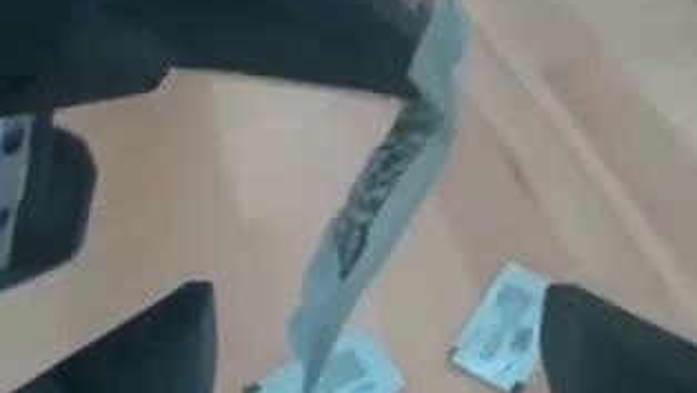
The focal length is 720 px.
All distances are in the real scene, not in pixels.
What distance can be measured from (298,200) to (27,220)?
0.702ft

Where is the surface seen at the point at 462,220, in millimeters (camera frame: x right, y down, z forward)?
(57, 12, 365)

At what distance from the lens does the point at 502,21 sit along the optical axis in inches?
18.53

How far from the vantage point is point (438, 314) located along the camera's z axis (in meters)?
0.331

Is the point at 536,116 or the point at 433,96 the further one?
the point at 536,116

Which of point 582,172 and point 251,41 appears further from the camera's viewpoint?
point 582,172

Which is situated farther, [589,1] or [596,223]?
[589,1]

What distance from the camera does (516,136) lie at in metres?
0.402

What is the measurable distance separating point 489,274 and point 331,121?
5.32 inches

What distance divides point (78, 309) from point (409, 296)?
16.0 cm

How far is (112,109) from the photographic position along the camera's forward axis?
44.0cm

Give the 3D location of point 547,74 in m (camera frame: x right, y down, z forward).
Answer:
(0.118, -0.072, 0.433)

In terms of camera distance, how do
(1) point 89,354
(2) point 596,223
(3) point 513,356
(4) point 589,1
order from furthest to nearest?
1. (4) point 589,1
2. (2) point 596,223
3. (3) point 513,356
4. (1) point 89,354

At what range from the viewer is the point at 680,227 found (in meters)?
0.353

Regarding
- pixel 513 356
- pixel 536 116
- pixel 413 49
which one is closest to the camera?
pixel 413 49

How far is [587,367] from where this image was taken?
9.3 centimetres

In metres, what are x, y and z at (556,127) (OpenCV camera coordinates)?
(0.115, -0.038, 0.405)

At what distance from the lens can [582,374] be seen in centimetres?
9.4

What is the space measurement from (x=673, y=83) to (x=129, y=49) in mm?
377

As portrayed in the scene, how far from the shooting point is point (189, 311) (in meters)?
0.089

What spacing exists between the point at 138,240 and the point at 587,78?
10.72 inches

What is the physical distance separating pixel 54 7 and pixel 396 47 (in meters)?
0.057

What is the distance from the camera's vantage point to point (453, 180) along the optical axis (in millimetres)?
384
